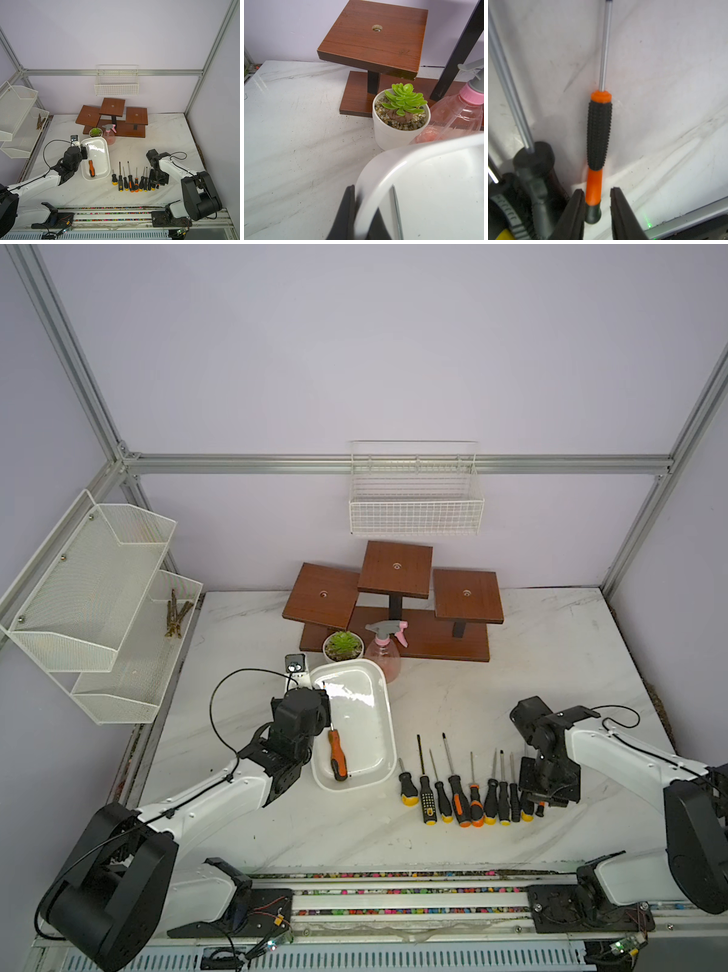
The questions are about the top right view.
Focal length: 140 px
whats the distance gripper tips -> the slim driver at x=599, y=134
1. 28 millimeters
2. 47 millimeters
2
